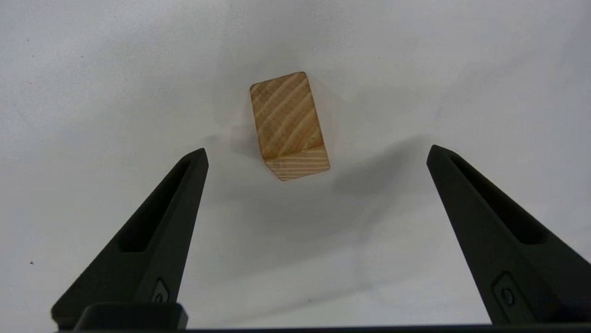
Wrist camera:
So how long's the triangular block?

45 millimetres

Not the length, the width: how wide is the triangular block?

25 millimetres

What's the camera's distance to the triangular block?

117 millimetres

